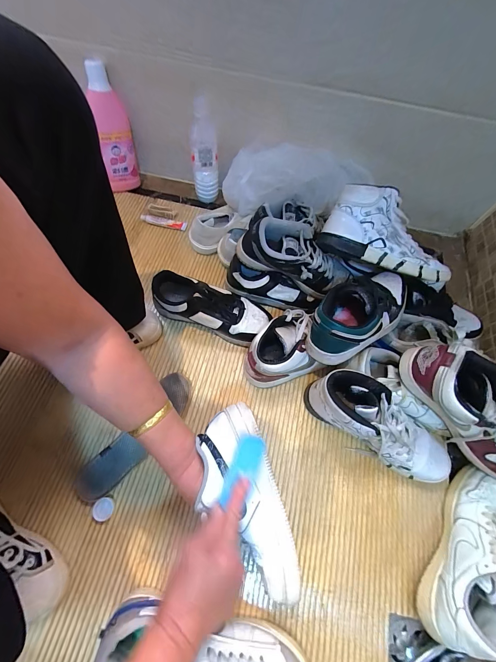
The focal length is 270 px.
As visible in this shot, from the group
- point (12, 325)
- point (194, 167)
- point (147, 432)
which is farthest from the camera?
point (194, 167)

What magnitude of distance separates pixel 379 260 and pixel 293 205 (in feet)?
0.798

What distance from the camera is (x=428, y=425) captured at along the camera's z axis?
52.2 centimetres

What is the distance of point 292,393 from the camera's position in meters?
0.556

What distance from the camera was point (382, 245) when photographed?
51.5 centimetres

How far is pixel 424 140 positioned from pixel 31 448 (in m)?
1.082

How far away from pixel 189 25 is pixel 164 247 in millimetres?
579

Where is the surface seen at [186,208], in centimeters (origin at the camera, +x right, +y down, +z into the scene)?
(-16.8, -33.2, 74.3)

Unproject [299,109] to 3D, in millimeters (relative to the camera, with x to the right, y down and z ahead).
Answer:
(123, -531, 654)

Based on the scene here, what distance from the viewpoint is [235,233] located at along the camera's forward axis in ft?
1.920

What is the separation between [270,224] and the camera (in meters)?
0.538

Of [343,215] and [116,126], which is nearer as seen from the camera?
[343,215]

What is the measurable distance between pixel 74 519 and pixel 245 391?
359 millimetres

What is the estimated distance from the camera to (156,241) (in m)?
0.707

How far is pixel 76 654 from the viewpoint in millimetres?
394

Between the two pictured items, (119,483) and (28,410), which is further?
(28,410)

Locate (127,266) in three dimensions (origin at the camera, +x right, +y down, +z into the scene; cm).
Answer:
(-19.8, -10.6, 44.9)

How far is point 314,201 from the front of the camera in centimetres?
65.8

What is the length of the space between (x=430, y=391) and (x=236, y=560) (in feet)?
1.225

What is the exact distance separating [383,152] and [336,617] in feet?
3.138

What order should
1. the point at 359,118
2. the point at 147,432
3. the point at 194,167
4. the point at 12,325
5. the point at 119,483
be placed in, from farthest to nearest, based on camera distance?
the point at 194,167
the point at 359,118
the point at 119,483
the point at 147,432
the point at 12,325

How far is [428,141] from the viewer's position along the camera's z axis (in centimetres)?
66.0

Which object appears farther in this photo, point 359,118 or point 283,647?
point 359,118
